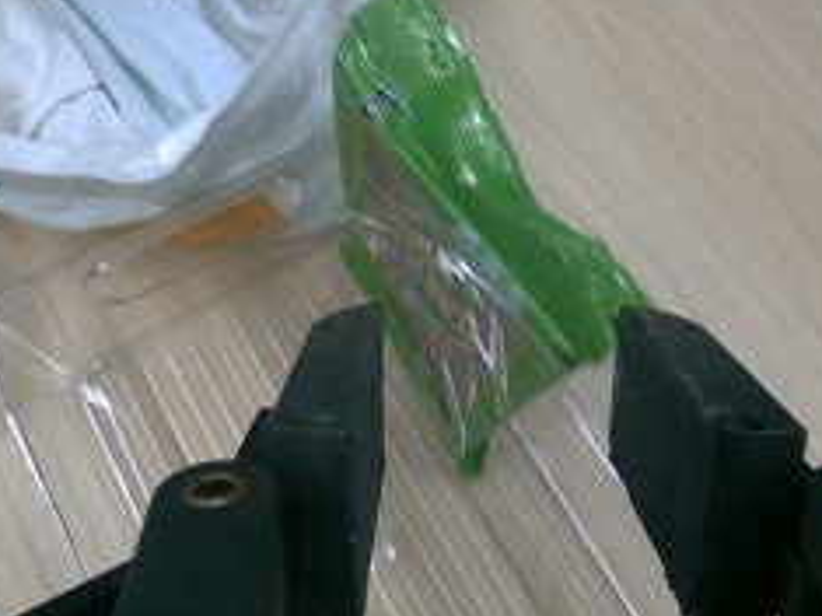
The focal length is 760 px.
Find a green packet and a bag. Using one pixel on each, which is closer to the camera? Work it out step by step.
Green packet: pixel (501, 292), depth ≈ 18.8 cm
Bag: pixel (68, 47), depth ≈ 35.0 cm
Comparison: 18.8 < 35.0
Closer to the camera: green packet
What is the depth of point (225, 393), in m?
0.315
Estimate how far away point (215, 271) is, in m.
0.332
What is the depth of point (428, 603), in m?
0.291
